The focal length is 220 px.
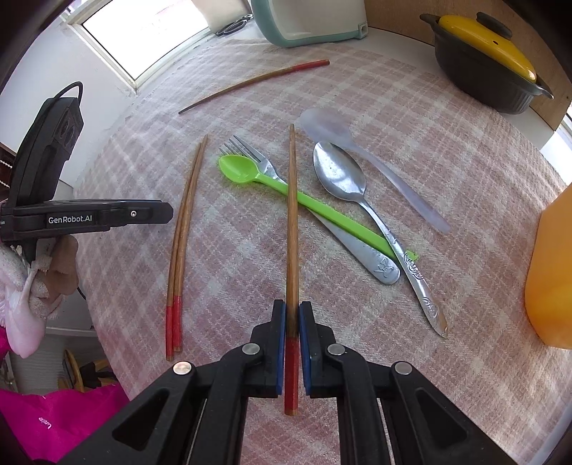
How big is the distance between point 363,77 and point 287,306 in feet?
0.83

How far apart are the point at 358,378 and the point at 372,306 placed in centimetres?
7.5

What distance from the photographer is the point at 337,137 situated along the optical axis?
6.66 inches

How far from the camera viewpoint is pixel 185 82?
290 millimetres

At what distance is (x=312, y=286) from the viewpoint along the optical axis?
0.472ft

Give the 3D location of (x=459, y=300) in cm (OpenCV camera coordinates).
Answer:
(11.7, 3.5, 11.4)

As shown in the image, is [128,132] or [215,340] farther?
[128,132]

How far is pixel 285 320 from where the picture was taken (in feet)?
0.36

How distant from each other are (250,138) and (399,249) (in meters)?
0.17

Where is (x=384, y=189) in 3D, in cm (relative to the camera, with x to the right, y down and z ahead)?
(7.2, -4.4, 14.7)

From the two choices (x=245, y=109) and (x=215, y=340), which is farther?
(x=245, y=109)

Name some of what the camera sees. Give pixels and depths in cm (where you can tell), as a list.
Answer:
- fork [251,152]: 18.8 cm
- green spoon [251,176]: 17.2 cm
- metal spoon [339,172]: 15.1 cm
- translucent spoon [333,127]: 17.3 cm
- yellow lid [486,45]
- single chopstick [291,229]: 14.3 cm

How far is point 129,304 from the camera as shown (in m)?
0.18

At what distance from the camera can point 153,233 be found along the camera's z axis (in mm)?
197

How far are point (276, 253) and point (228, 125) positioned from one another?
159 mm

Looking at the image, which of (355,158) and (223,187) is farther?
(223,187)

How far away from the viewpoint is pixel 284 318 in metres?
0.10

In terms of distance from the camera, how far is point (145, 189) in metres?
0.22
